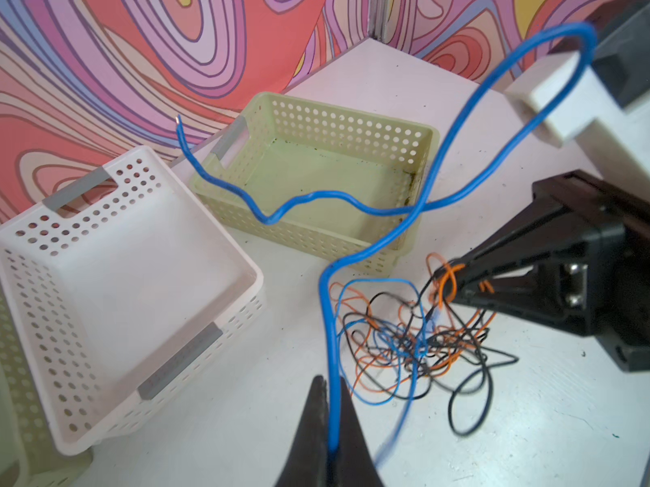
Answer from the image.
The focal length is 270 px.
Figure out whether pixel (185,443) or pixel (514,295) is nearer the camera.
Answer:
pixel (514,295)
Compute the norm of the vector from pixel (106,386) to pixel (185,443). Answer in inches. Digits only.
Answer:
4.4
When you look at this photo, can you tell me which of the two, pixel (124,318) or pixel (346,432), is positioned farther away from the camera that took it?
Answer:
pixel (124,318)
Depth reading at pixel (543,420) (inches)? Digits only.
Answer:
11.3
